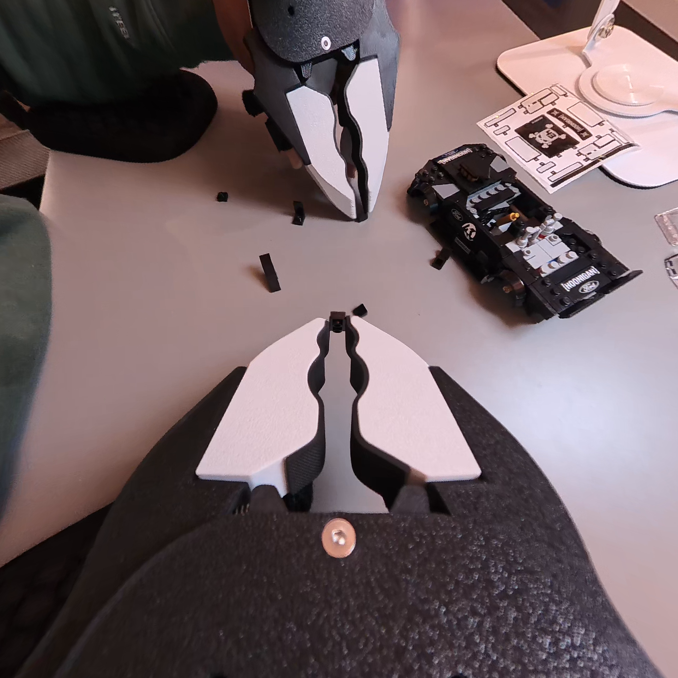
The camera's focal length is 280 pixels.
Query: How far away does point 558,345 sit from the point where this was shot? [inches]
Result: 7.7 inches.
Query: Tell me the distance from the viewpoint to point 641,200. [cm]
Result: 24.0 centimeters.
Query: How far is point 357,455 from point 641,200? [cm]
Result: 33.5 centimeters.
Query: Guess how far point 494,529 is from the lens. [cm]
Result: 5.4 centimeters.
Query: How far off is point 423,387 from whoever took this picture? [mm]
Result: 87 millimeters.
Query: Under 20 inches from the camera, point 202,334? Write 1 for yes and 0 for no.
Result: 1
